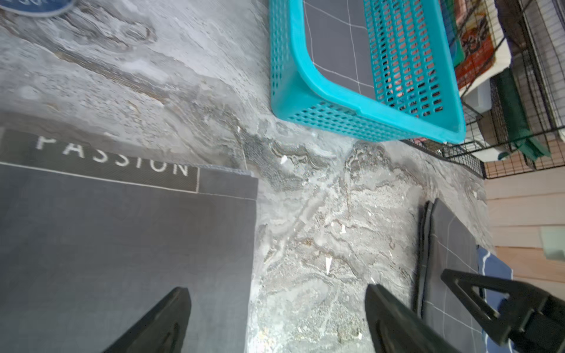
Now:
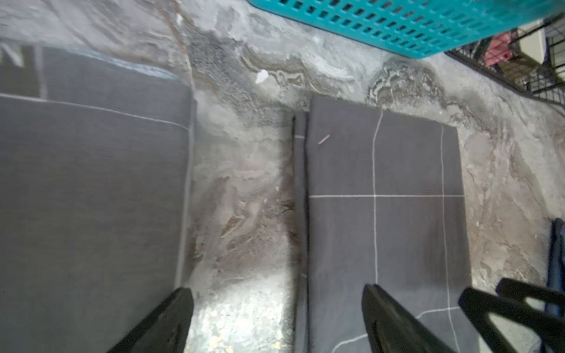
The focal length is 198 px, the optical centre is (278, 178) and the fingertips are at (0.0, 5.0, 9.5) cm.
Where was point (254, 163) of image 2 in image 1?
[281, 214]
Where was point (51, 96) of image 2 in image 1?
[200, 190]
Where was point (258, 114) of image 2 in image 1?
[282, 183]
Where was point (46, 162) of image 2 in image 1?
[197, 224]
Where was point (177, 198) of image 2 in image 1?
[252, 241]
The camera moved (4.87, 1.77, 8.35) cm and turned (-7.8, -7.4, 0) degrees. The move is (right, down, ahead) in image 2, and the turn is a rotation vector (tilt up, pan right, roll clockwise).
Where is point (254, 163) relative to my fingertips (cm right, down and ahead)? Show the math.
Same point in image 1: (281, 214)
Lens distortion: small
Without the rotation = (281, 214) rotated by (7.8, 7.4, 0) degrees = (307, 187)
Disparity in x = 307 - 254 = 53 px
Pixels from centre = 307 - 278 = 29 px
Depth = (focal length * move right - pixels from centre * move ahead) / disparity = (198 * 4.87 - 29 * 8.35) / 53 = (964.26 - 242.15) / 53 = 722.11 / 53 = 13.6 cm
Right of the camera = (x - centre x) * depth / focal length = (254 - 278) * 13.6 / 198 = -1.6 cm
Down from the camera = (y - centre y) * depth / focal length = (163 - 178) * 13.6 / 198 = -1.0 cm
Offset = (right, down, depth) - fingertips = (-1.6, -1.0, 13.6) - (0.0, 5.0, 9.5) = (-1.6, -6.0, 4.1) cm
Would closing now pinch that exact spot? no
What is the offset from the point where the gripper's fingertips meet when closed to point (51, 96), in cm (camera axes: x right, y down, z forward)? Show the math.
Same point in image 1: (200, 190)
Lens distortion: small
Without the rotation = (200, 190) rotated by (7.8, 7.4, 0) degrees = (228, 163)
Disparity in x = 228 - 51 = 177 px
Pixels from centre = 228 - 278 = -50 px
Depth = (focal length * move right - pixels from centre * move ahead) / disparity = (198 * 4.87 - (-50) * 8.35) / 177 = (964.26 - (-417.5)) / 177 = 1381.76 / 177 = 7.8 cm
Right of the camera: about -9.0 cm
Down from the camera: about -3.0 cm
Offset = (right, down, depth) - fingertips = (-9.0, -3.0, 7.8) - (0.0, 5.0, 9.5) = (-9.0, -8.0, -1.7) cm
Would closing now pinch that exact spot? no
